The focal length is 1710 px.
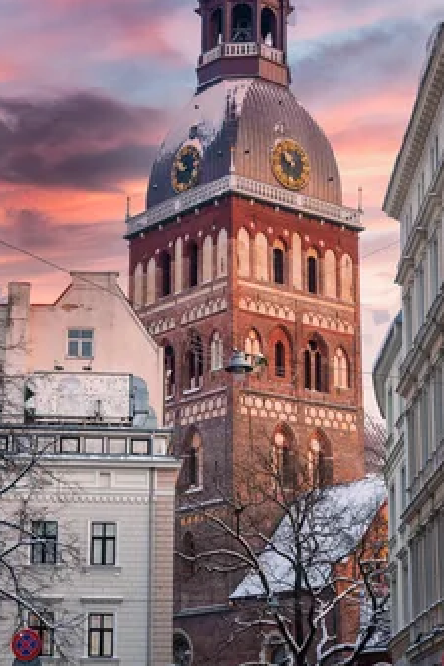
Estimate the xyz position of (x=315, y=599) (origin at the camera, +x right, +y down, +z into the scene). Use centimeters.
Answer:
(301, 859, 5503)

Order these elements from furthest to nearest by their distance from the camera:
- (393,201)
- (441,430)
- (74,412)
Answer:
(74,412)
(393,201)
(441,430)

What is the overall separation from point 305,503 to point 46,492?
944 centimetres

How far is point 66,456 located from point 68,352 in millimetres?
8026

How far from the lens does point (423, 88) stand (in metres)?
43.2

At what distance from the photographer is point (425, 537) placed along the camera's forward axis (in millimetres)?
45739

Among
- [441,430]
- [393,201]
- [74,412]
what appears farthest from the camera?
[74,412]

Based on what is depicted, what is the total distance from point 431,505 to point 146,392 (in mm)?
24346

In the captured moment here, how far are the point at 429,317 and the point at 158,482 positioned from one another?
1952 cm

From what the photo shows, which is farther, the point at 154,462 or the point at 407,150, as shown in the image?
the point at 154,462

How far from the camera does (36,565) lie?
5860cm

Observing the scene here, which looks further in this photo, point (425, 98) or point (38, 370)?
point (38, 370)

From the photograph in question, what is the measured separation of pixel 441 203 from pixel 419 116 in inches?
162

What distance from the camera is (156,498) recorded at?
60.0 meters

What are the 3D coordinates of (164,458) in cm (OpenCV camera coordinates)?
(-202, 440, 6014)

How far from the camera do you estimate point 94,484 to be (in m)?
59.9

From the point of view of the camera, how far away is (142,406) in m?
65.5

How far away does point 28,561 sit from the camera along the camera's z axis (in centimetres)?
5911

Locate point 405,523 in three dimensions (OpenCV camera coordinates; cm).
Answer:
(556, 580, 5177)

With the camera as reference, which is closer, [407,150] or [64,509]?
[407,150]

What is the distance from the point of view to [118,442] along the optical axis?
60.8m

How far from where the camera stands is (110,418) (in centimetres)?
6416

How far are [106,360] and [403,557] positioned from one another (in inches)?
735
